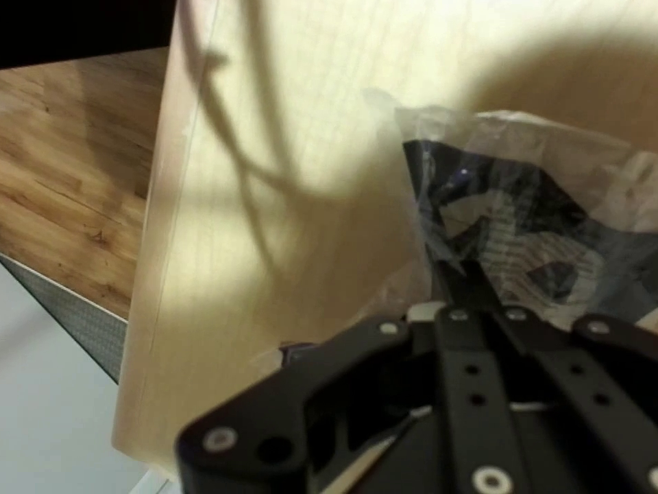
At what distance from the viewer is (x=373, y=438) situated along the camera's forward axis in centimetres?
11.8

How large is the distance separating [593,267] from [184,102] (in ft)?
0.60

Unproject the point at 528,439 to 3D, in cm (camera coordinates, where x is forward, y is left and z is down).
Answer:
(8.6, -3.5, 3.4)

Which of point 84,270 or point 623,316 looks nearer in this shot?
point 623,316

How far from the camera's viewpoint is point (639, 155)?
0.16 metres

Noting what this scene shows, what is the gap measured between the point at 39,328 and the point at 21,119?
0.65 m

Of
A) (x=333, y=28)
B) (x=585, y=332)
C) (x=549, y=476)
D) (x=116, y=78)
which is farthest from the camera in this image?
(x=116, y=78)

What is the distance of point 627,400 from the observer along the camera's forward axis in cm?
8.6

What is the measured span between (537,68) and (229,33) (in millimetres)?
121

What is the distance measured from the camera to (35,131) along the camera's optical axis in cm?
134.7

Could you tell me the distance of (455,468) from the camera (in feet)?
0.23

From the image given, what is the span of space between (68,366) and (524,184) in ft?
5.72

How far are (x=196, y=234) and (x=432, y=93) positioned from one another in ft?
0.45

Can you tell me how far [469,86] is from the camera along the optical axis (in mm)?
181

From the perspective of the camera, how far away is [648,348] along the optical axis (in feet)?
0.35

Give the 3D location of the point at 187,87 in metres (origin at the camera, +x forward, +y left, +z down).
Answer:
(0.225, 0.061, -0.070)

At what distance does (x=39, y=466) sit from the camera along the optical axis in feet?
4.67

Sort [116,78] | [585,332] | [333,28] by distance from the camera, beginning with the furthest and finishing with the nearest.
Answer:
[116,78] > [333,28] > [585,332]

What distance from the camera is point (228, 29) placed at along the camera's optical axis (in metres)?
0.21

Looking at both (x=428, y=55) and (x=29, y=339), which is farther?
(x=29, y=339)

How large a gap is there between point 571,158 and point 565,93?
26 millimetres

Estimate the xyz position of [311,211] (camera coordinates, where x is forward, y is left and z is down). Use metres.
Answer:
(0.229, 0.008, -0.016)

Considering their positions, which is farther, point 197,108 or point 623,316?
point 197,108
